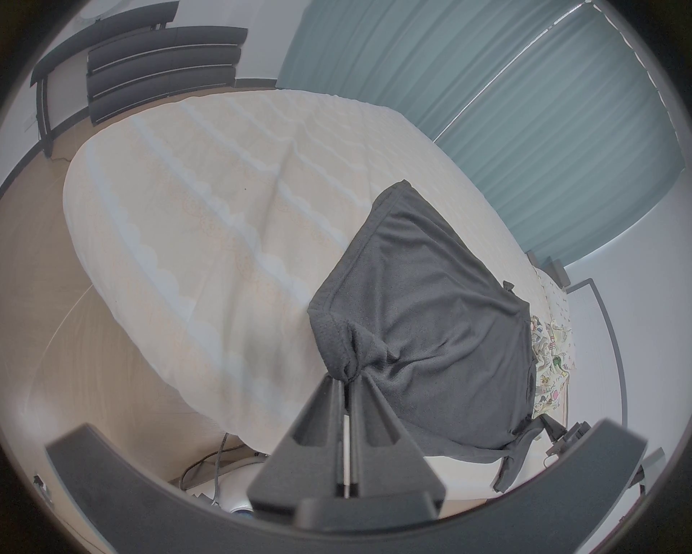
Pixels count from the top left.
- Along the viewing direction, how far away is the point at <407, 348> in cm? Digits only.
= 16.9
- What's the depth of the point at <237, 300> in this frame in cm? Digits only.
= 12.3
- Determine whether the point at <493, 163> is located at a distance greater than 50 cm from the camera.
= Yep
- In this image, which is closer: the point at <409, 147> or the point at <181, 362>?
= point at <181, 362>
- If I drew a straight line from the point at <493, 163> to the point at <409, 147>, how long would it be in cm? Digits only.
= 113.5
- how far the point at <181, 362> from the point at <252, 303>
[cm] Digits only.
= 6.6
- How far is the point at <327, 226> to the point at <407, 348> in cm? Digits only.
= 14.9
